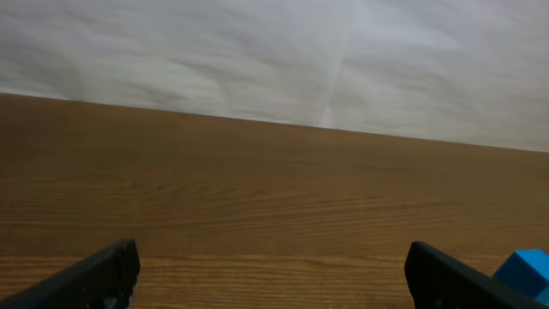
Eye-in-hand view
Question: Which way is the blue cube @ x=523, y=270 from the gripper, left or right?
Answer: right

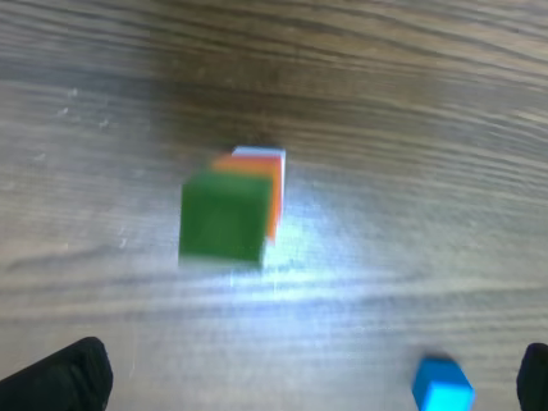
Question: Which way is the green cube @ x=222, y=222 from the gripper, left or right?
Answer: left

